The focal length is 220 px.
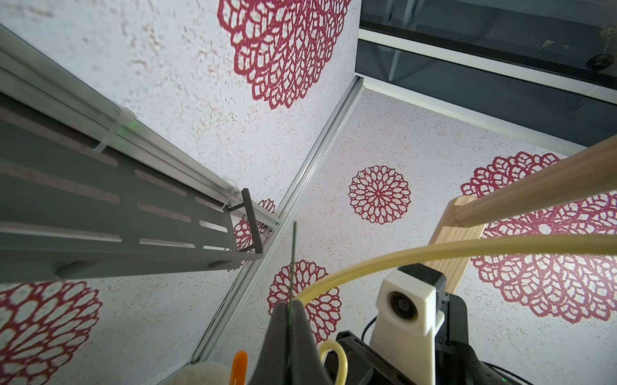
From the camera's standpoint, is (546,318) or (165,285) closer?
(165,285)

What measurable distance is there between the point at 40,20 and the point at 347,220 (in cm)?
61.6

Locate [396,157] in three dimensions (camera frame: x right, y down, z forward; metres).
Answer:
(0.311, -0.096, 0.651)

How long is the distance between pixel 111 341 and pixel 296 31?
55.1cm

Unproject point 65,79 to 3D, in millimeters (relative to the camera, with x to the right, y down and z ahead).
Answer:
(-150, -69, 142)

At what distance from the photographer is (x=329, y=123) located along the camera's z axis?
69.5 centimetres

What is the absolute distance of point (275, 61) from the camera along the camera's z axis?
0.36 m

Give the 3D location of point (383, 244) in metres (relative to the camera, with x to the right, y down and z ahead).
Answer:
(0.249, 0.139, 0.594)

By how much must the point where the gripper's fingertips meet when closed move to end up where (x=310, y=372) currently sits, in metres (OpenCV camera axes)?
(0.005, -0.003, -0.035)

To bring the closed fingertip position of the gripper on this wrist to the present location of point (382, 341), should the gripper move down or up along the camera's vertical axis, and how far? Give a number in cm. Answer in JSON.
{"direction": "down", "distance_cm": 6.6}

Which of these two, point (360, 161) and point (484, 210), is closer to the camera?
point (484, 210)

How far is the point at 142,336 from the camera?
15.01 inches

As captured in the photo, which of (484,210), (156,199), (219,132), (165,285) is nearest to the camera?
(156,199)

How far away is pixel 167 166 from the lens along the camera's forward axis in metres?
0.24

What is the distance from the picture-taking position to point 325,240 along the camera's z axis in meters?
0.63

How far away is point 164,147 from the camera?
0.22 meters

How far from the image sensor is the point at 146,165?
0.712ft

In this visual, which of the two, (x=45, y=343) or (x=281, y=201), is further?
(x=281, y=201)

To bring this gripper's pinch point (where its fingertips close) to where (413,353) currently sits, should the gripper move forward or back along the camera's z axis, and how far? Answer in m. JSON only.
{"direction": "forward", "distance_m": 0.064}

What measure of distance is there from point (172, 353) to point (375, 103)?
0.86 m

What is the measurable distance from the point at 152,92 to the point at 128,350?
405 mm

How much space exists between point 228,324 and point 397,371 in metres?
0.56

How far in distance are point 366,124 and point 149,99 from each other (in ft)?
2.04

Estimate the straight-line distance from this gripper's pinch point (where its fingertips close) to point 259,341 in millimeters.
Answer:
611

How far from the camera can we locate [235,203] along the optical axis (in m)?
0.38

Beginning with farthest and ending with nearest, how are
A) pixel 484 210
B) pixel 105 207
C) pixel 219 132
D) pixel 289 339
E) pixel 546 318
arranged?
1. pixel 546 318
2. pixel 219 132
3. pixel 484 210
4. pixel 105 207
5. pixel 289 339

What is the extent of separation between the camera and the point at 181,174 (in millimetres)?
257
